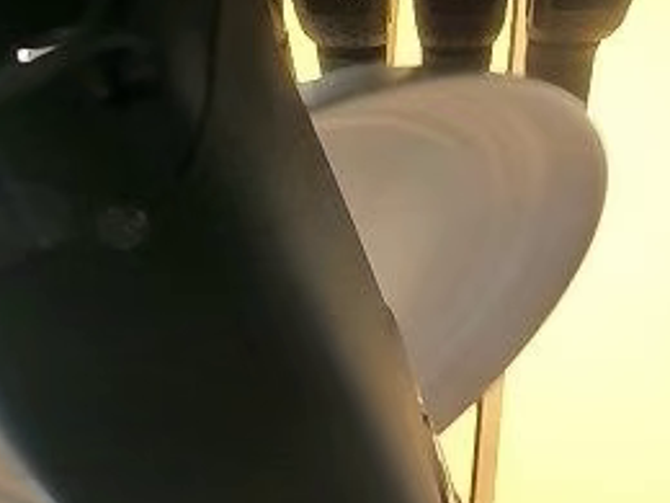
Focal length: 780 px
Q1. What's the depth of the point at (413, 486) in this frame?
A1. The point at (413, 486) appears at a camera distance of 80 millimetres.

Q2. Find which of the point at (14, 491) and the point at (349, 447) lies farther from the camera.
A2. When the point at (14, 491) and the point at (349, 447) are compared by camera distance, the farther is the point at (14, 491).

Q3. What distance separates the point at (86, 321) from the camera?
A3. The distance between the lens and the point at (86, 321) is 65 millimetres.

Q4. What's the length of the vector from the point at (14, 491) to the point at (101, 287)?
A4. Taking depth into account, the point at (14, 491) and the point at (101, 287) are 95 millimetres apart.

Q5. Distance of the point at (11, 3) from the lens?
A5. The z-distance from the camera to the point at (11, 3) is 55 millimetres.

Q6. Distance of the point at (101, 287) from camera < 29 millimetres? Answer yes or no.
A6. No.

Q7. How far apart, point to point, are the point at (349, 447) and the point at (11, 3)?
A7. A string stretched from the point at (349, 447) to the point at (11, 3) would measure 46 millimetres.

Q8. What distance separates the point at (282, 266) from the camera?
A8. The camera depth at the point at (282, 266) is 69 millimetres.

